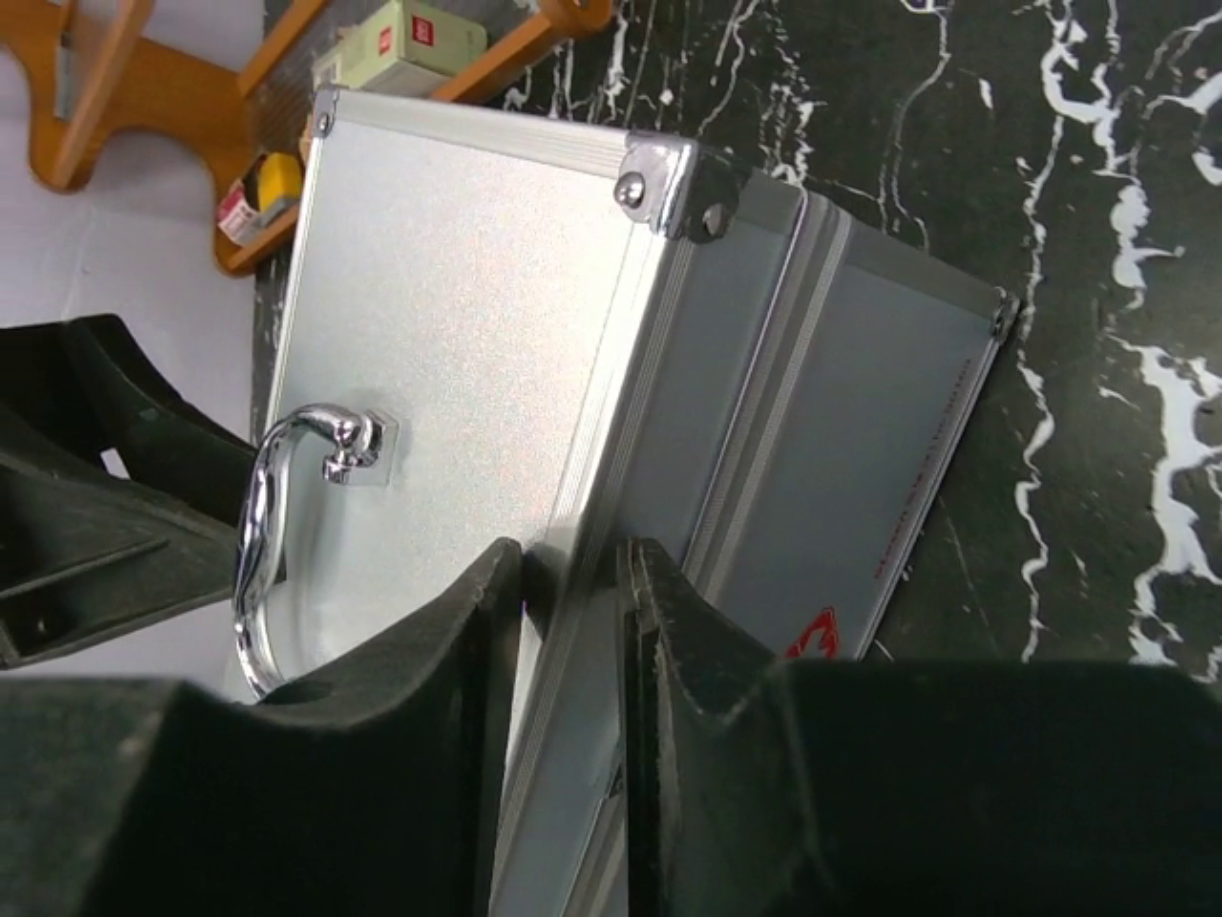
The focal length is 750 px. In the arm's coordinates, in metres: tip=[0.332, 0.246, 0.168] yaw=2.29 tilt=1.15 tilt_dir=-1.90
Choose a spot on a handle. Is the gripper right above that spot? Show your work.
Handle: pixel (363, 438)
Spot straight below the gripper: (571, 550)
Gap right in the image ≈ -0.058 m
Gap up in the image ≈ 0.024 m
Image right, in the arm's axes = (cos(yaw), sin(yaw)) = (cos(2.29), sin(2.29)) = (-0.659, 0.752)
Image up, in the arm's axes = (-sin(yaw), cos(yaw)) = (-0.752, -0.659)
Move = gap right · image right + gap up · image up = -0.058 · (-0.659, 0.752) + 0.024 · (-0.752, -0.659) = (0.020, -0.059) m
Goal = tip + move = (0.332, 0.246) + (0.020, -0.059) = (0.352, 0.187) m
Distance to move = √(0.020² + (-0.059)²) = 0.062 m
Lined up (within 0.02 m)? 0.062 ≥ 0.02, so no
